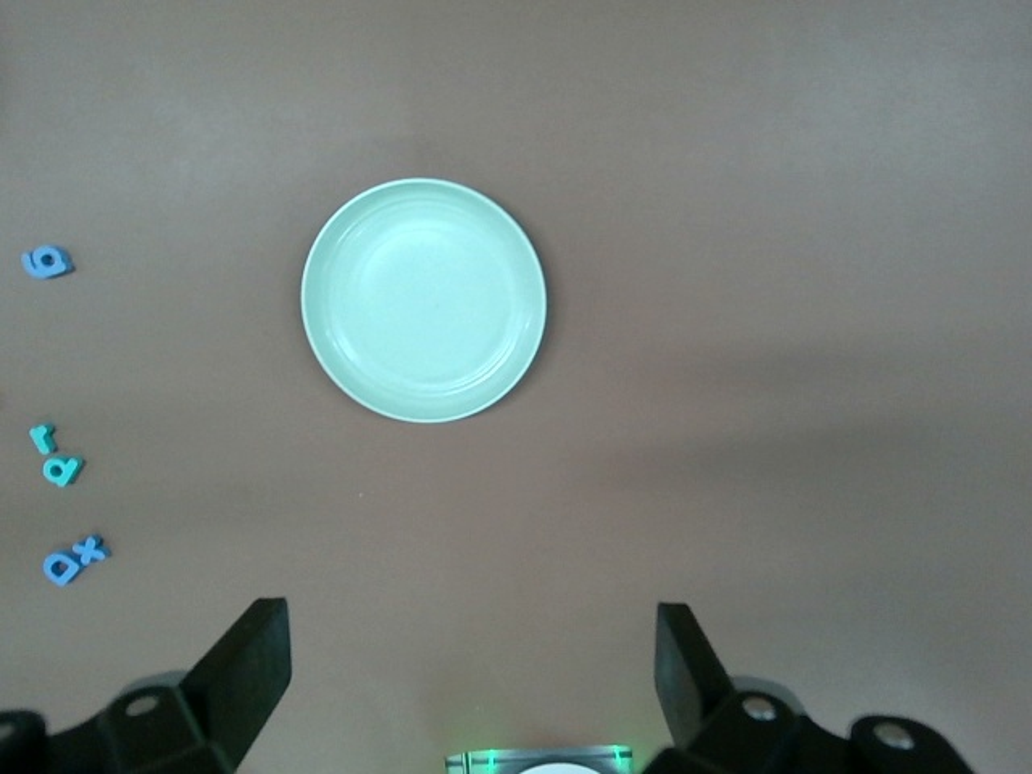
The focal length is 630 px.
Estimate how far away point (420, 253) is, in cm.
51.4
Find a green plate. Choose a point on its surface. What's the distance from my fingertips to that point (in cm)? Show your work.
Where the fingertips would meet: pixel (479, 616), depth ~ 16.4 cm
Green plate: pixel (424, 300), depth ~ 52.5 cm
Ahead = object depth - fingertip depth = 52.5 - 16.4 = 36.1 cm
Right of the fingertips ~ -6.9 cm
Down from the fingertips ~ -13.4 cm
Distance = sqrt(ahead**2 + right**2 + down**2) = sqrt(36.1**2 + (-6.9)**2 + (-13.4)**2) = 39.1 cm
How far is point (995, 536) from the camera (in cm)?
58.5
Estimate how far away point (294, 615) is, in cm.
60.8
